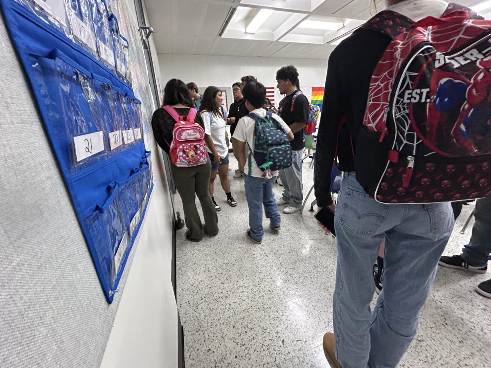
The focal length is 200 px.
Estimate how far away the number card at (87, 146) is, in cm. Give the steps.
Edges: (74, 149), (104, 143)
Physical size ≈ 4.9 cm
Apparent size = √((104 - 74)² + (149 - 143)²) = 31 px
Depth = focal length · physical size / apparent size = 200 · 4.9 / 31 = 31.6 cm
